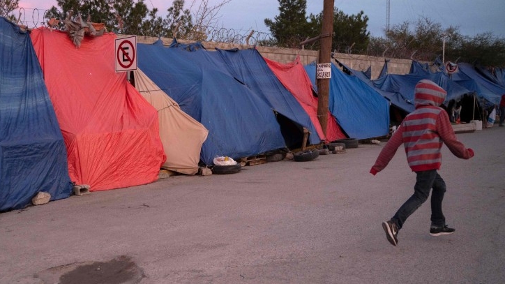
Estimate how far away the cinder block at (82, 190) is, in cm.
957.8
